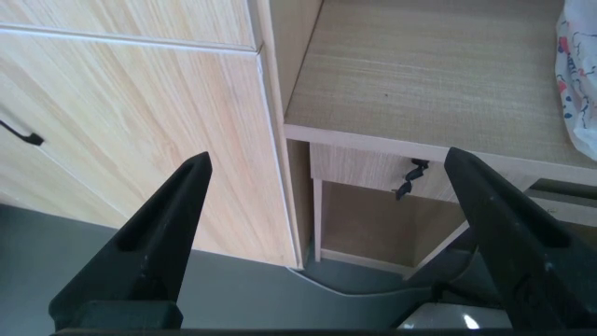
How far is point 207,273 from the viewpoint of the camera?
36.29 inches

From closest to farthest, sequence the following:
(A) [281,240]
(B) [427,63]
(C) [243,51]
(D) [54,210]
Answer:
(C) [243,51] → (B) [427,63] → (A) [281,240] → (D) [54,210]

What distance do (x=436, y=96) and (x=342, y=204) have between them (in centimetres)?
55.9

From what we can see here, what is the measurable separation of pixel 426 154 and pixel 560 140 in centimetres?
13.8

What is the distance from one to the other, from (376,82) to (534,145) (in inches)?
7.19

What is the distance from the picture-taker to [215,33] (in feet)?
0.81

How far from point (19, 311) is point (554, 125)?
126.2cm

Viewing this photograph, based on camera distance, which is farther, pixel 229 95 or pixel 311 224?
pixel 311 224

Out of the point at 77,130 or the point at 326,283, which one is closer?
the point at 77,130

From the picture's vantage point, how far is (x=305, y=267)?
917 millimetres

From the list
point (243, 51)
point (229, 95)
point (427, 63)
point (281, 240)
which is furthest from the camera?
point (281, 240)

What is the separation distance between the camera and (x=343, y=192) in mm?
912

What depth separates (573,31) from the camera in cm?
34.5

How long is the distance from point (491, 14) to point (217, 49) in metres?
0.40

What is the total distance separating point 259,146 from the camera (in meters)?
0.37

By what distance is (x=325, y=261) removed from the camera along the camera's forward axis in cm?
92.3

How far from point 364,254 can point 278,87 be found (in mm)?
624

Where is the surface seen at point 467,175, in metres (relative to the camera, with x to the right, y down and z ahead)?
(0.062, 0.000, 0.113)

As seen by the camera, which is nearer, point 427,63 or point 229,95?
point 229,95

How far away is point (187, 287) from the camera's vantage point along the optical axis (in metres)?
0.91

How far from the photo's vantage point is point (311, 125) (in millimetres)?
346

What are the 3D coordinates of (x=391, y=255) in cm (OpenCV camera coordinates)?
(24.7, 21.4, 81.4)

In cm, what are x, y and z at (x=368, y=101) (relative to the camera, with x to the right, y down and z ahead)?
(8.3, -8.6, 36.1)
